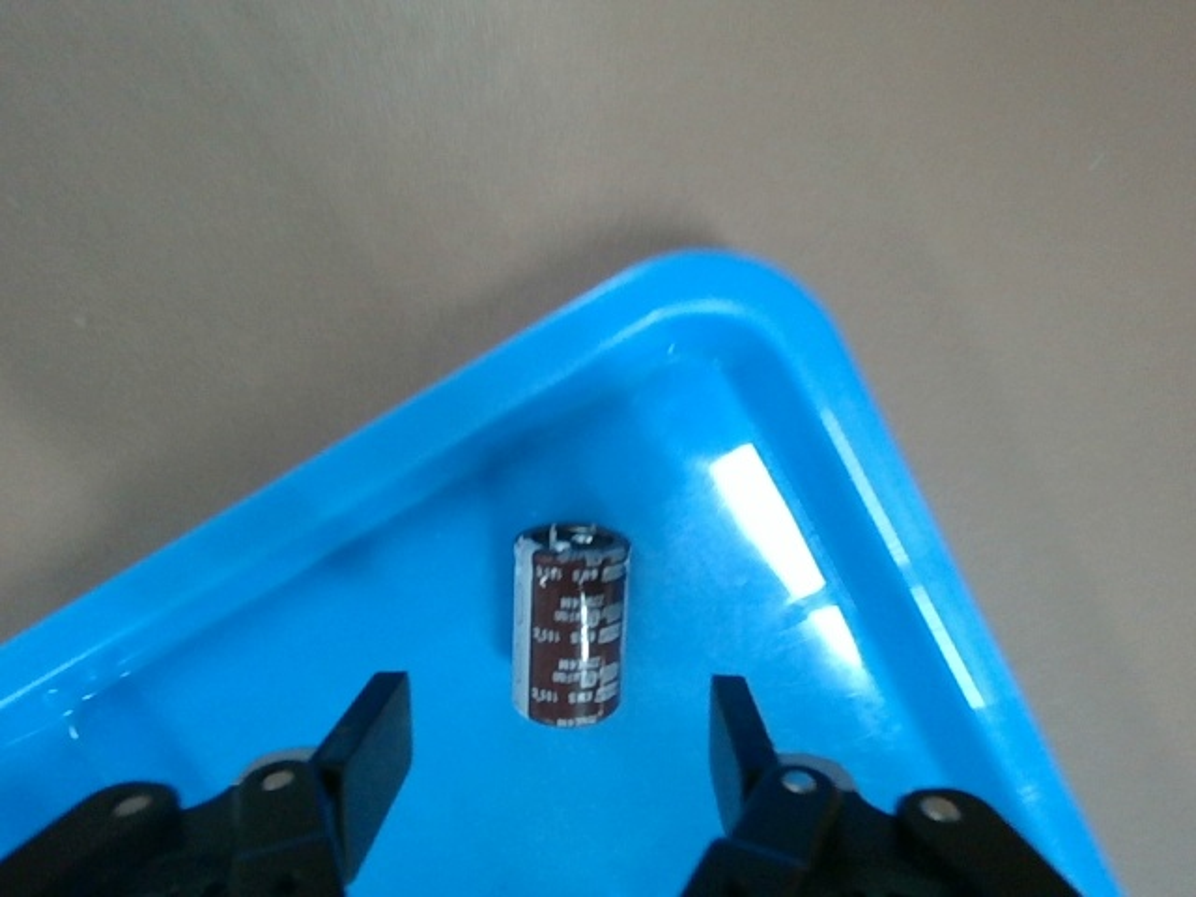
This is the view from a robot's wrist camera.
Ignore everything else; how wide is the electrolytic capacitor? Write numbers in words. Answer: twenty-eight millimetres
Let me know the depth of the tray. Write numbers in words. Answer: one hundred seventy-seven millimetres
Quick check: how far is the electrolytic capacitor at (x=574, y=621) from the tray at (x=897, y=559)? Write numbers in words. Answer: eighty-one millimetres
